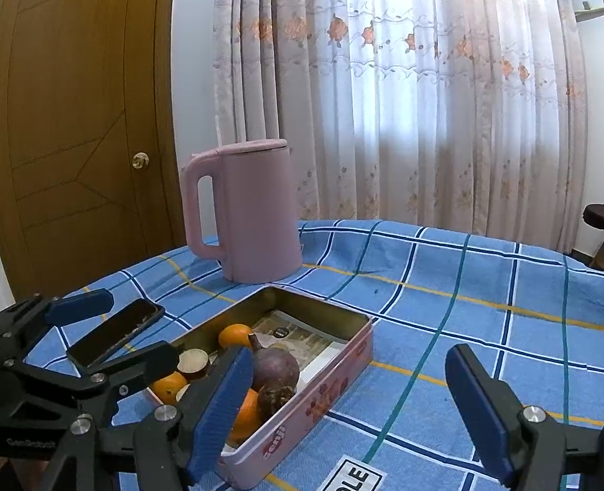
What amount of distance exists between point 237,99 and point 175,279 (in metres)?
0.686

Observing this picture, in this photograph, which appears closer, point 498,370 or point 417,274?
point 498,370

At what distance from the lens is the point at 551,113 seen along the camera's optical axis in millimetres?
1425

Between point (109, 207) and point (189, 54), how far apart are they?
595 mm

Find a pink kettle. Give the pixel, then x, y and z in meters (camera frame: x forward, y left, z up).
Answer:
[242,212], at (0.475, 0.089, 0.050)

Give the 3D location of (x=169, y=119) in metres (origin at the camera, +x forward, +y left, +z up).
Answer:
(1.018, 0.486, 0.448)

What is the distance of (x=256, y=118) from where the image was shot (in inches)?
39.06

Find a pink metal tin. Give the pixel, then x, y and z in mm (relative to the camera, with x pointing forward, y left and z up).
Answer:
[339,389], at (258, -30, -125)

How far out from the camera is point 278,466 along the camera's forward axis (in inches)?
7.92

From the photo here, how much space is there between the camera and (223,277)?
0.533 meters

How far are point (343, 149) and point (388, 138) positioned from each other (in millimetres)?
253

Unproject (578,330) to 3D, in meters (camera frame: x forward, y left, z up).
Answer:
(0.267, -0.328, -0.100)

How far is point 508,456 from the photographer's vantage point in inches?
2.04

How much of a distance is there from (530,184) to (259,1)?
171.3 cm

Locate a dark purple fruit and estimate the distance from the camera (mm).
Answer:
(275, 368), 251 mm

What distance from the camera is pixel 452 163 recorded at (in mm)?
1317

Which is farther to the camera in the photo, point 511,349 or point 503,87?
point 503,87

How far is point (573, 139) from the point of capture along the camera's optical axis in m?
1.547

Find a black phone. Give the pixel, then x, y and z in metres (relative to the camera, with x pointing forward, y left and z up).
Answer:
(114, 332), at (0.383, 0.267, -0.115)

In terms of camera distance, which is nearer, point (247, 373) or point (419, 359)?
point (247, 373)

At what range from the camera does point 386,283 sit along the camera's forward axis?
44.3 centimetres
